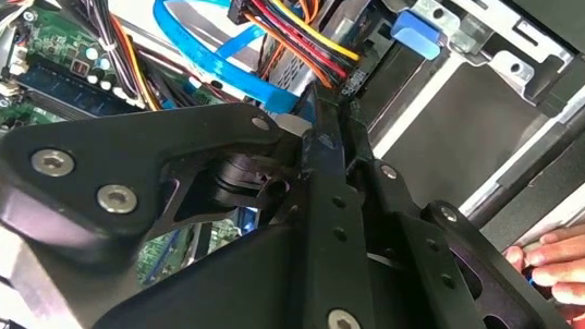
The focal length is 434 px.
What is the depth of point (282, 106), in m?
0.161
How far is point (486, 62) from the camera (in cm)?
15.0
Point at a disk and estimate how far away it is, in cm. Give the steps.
Position in the image: (417, 33)
Edge pixels: (395, 19), (440, 47)
Span in pixels = sqrt((440 - 395)^2 + (47 - 19)^2) = 53 px
Actual span ≈ 1.7 cm
Depth = focal length * actual span / span in pixels = 434 * 1.7 / 53 = 13.9 cm
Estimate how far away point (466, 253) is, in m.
0.110
